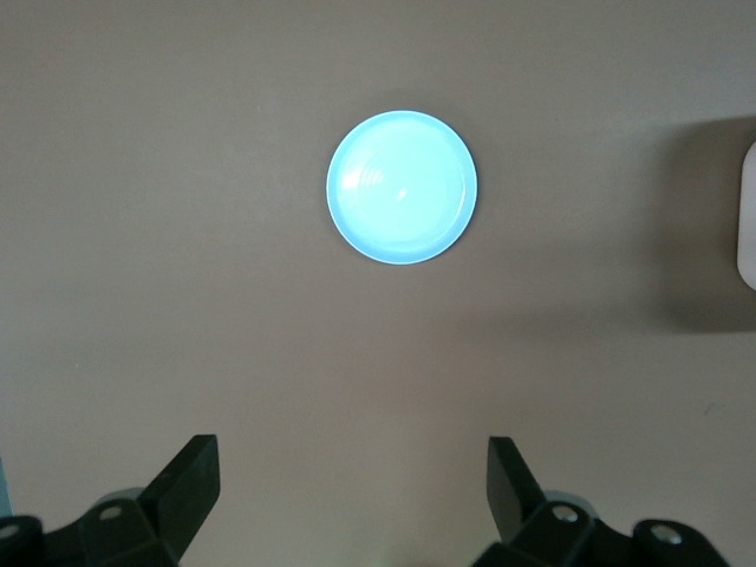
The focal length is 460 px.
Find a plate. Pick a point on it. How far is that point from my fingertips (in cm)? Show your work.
Where the fingertips would meet: pixel (353, 461), depth: about 16.4 cm
Plate: pixel (403, 180), depth: about 57.2 cm
Ahead = object depth - fingertip depth = 57.2 - 16.4 = 40.8 cm
Right of the fingertips: about 3.7 cm
Down from the fingertips: about -19.8 cm
Straight-line distance = sqrt(ahead^2 + right^2 + down^2) = sqrt(40.8^2 + 3.7^2 + (-19.8)^2) = 45.5 cm
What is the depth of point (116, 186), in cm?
61.8
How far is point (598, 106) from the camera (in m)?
0.541
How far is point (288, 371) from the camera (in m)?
0.640
